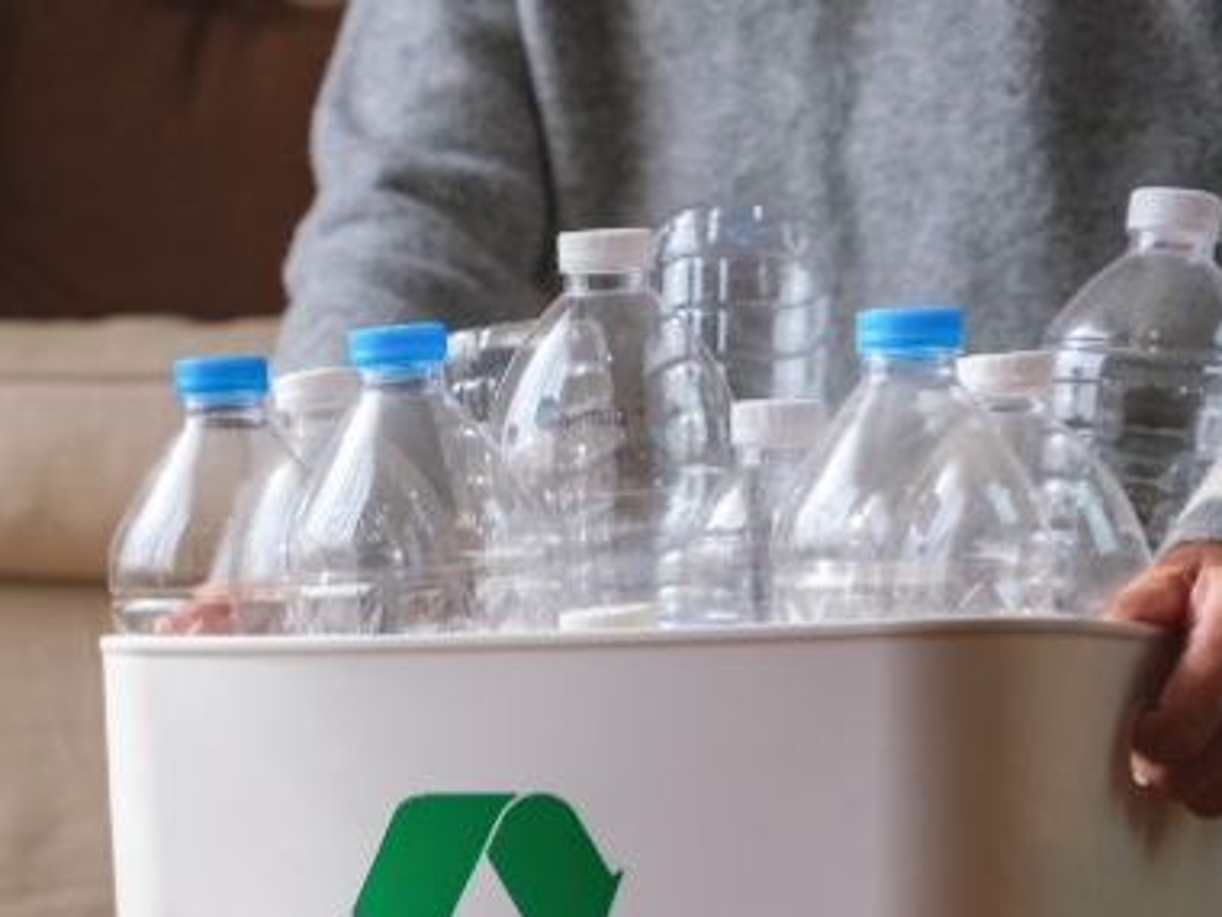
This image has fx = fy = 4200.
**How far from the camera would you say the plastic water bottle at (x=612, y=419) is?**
1.72 metres or so.

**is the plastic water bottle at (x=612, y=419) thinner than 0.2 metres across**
Yes

